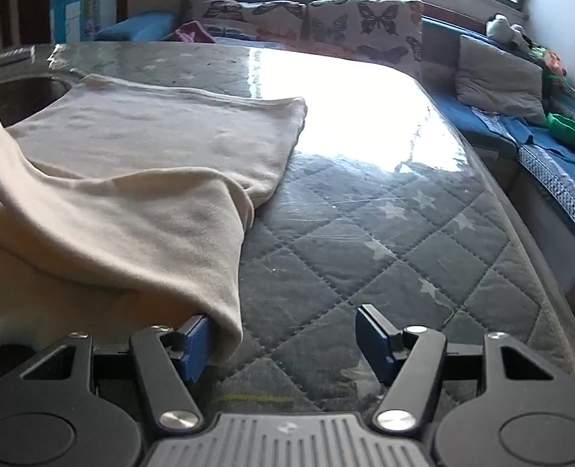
**Question:** Is the spot at pixel [18, 27] farther from the camera than the spot at pixel [134, 281], or is it the other way around?
**Answer:** The spot at pixel [18, 27]

**Question:** Farther one, the spot at pixel [39, 409] or the spot at pixel [573, 116]?
**Answer:** The spot at pixel [573, 116]

**Question:** Which is closer to the camera if you compare the spot at pixel [81, 360] and the spot at pixel [137, 35]?
**Answer:** The spot at pixel [81, 360]

**Question:** What depth does the camera see the spot at pixel [58, 306] at? Report lengths in inches.
**Answer:** 5.8 inches

**Question:** Measure the spot at pixel [39, 409] to the spot at pixel [58, 306], straight line. Report lengths in inches.
**Answer:** 4.6 inches

